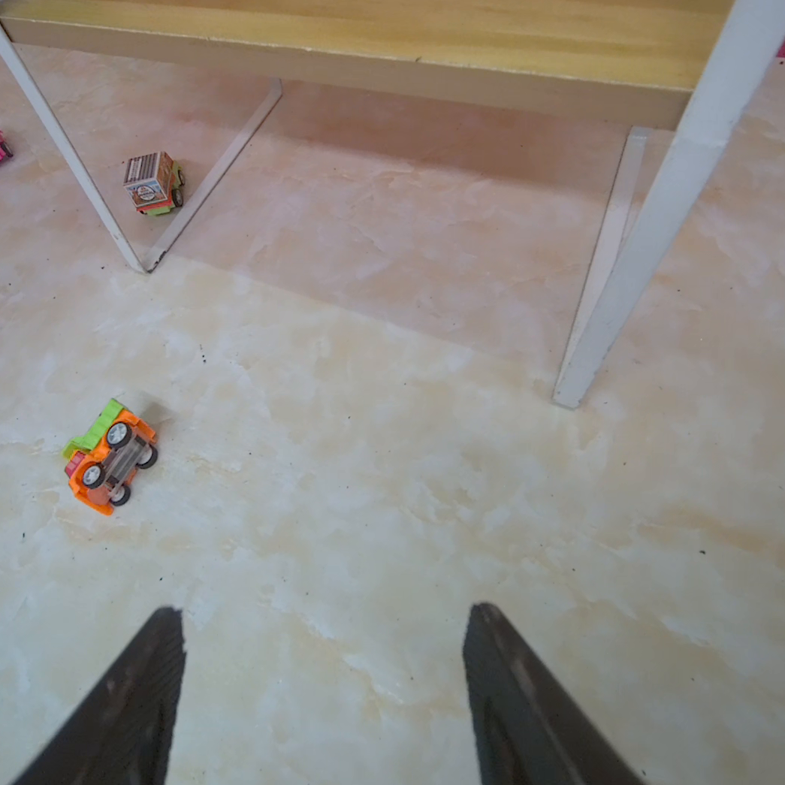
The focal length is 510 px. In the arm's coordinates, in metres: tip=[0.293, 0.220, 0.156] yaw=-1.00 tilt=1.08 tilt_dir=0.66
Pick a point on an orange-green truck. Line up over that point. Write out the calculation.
Orange-green truck: pixel (110, 465)
Spot straight below the gripper: (378, 679)
Error right in the picture ≈ -0.129 m
Error up in the picture ≈ 0.089 m
Picture right, in the arm's axes = (cos(yaw), sin(yaw)) = (cos(-1.00), sin(-1.00)) = (0.540, -0.841)
Picture up, in the arm's axes = (-sin(yaw), cos(yaw)) = (0.841, 0.540)
Move = error right × picture right + error up × picture up = -0.129 × (0.540, -0.841) + 0.089 × (0.841, 0.540) = (0.005, 0.157) m
Target = tip + move = (0.293, 0.220) + (0.005, 0.157) = (0.298, 0.377) m
Distance to move = √(0.005² + 0.157²) = 0.157 m
Lined up already (within 0.02 m)? 0.157 ≥ 0.02, so no
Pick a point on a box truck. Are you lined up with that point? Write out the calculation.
Box truck: pixel (152, 183)
Spot straight below the gripper: (378, 679)
Error right in the picture ≈ -0.135 m
Error up in the picture ≈ 0.279 m
Picture right, in the arm's axes = (cos(yaw), sin(yaw)) = (cos(-1.00), sin(-1.00)) = (0.540, -0.841)
Picture up, in the arm's axes = (-sin(yaw), cos(yaw)) = (0.841, 0.540)
Move = error right × picture right + error up × picture up = -0.135 × (0.540, -0.841) + 0.279 × (0.841, 0.540) = (0.162, 0.264) m
Target = tip + move = (0.293, 0.220) + (0.162, 0.264) = (0.455, 0.484) m
Distance to move = √(0.162² + 0.264²) = 0.310 m
Lined up (within 0.02 m)? 0.310 ≥ 0.02, so no
